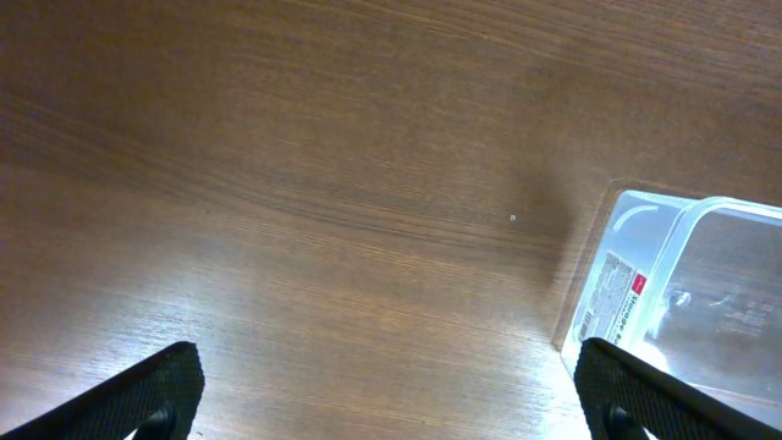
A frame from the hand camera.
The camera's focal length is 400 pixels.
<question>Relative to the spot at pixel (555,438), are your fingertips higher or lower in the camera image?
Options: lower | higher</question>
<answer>higher</answer>
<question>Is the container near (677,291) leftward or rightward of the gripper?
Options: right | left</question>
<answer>right</answer>
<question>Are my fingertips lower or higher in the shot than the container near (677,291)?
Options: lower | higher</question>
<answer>lower</answer>
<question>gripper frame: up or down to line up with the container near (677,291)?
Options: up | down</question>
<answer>down</answer>
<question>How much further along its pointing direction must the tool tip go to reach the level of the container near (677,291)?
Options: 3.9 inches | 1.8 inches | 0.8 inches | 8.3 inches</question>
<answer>8.3 inches</answer>
